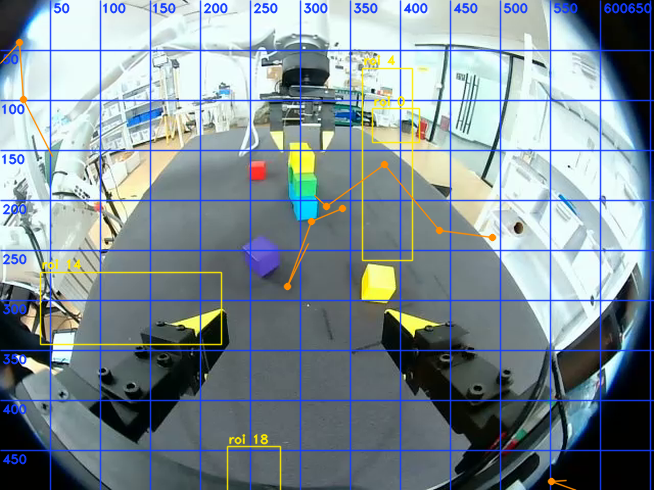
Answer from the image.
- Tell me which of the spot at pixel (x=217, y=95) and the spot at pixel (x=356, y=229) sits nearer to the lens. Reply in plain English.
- Between the spot at pixel (x=356, y=229) and the spot at pixel (x=217, y=95), the nearer to the camera turns out to be the spot at pixel (x=356, y=229).
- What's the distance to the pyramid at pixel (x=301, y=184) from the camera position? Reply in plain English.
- In this image, the depth of the pyramid at pixel (x=301, y=184) is roughly 11.8 in.
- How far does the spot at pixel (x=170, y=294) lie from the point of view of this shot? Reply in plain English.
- In camera coordinates, the spot at pixel (x=170, y=294) has a depth of 8.2 in.
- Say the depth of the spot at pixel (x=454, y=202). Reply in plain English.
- In this image, the depth of the spot at pixel (x=454, y=202) is roughly 73.0 in.
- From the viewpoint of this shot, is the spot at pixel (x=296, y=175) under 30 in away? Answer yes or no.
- yes
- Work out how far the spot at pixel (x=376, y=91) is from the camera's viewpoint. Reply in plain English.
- The distance between the lens and the spot at pixel (x=376, y=91) is 139.4 in.
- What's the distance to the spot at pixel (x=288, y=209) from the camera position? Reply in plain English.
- Looking through the camera, the spot at pixel (x=288, y=209) is about 13.4 in away.
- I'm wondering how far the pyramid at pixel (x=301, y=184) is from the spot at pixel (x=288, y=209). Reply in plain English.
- A straight line from the spot at pixel (x=288, y=209) to the pyramid at pixel (x=301, y=184) would be 2.2 in long.
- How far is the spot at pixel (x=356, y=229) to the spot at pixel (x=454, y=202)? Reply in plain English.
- The Euclidean distance from the spot at pixel (x=356, y=229) to the spot at pixel (x=454, y=202) measures 82.4 in.
